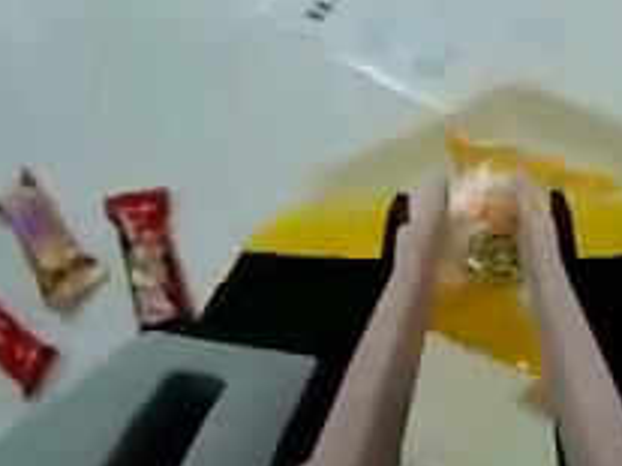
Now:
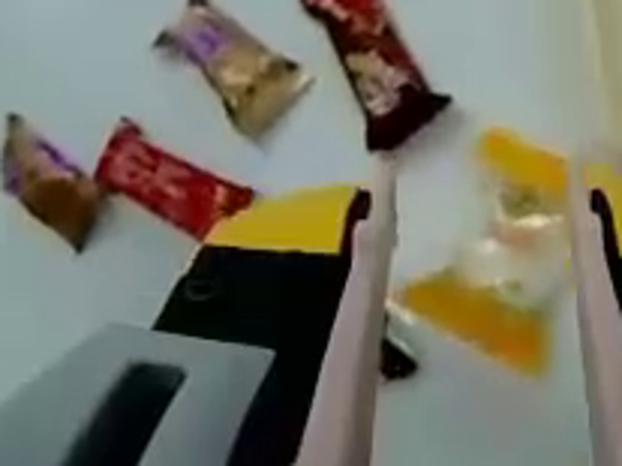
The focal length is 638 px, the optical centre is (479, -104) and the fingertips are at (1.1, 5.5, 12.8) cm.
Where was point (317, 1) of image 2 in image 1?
[117, 213]
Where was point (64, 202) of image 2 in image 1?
out of view
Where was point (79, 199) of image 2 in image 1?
out of view
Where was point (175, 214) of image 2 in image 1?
out of view
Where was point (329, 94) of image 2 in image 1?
[117, 295]
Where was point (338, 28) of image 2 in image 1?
[128, 245]
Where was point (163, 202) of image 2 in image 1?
out of view
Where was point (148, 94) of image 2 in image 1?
out of view
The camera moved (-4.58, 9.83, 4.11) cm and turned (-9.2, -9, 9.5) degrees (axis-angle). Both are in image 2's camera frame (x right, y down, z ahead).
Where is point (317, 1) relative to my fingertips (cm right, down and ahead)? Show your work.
Match in image 1: (117, 213)
Lens distortion: too large to triangulate
Estimated depth ≈ 26.8 cm
Right of the camera ≈ -7.1 cm
Down from the camera ≈ 4.5 cm
Offset = (right, down, depth) - fingertips = (-7.1, 4.5, 26.8) - (1.1, 5.5, 12.8) = (-8.2, -1.0, 14.0) cm
Between the fingers? no
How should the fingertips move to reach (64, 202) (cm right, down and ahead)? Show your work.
Match in image 1: out of view, so can't triangulate
Estimated depth ≈ 20.5 cm
Right of the camera ≈ -17.6 cm
Down from the camera ≈ 13.0 cm
Offset = (right, down, depth) - fingertips = (-17.6, 13.0, 20.5) - (1.1, 5.5, 12.8) = (-18.7, 7.5, 7.7) cm
Between the fingers? no
